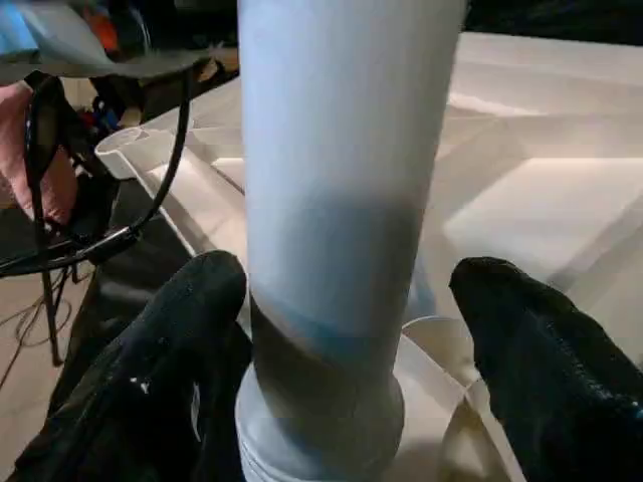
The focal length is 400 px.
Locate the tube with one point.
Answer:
(342,150)

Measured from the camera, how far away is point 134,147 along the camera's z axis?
17.44 inches
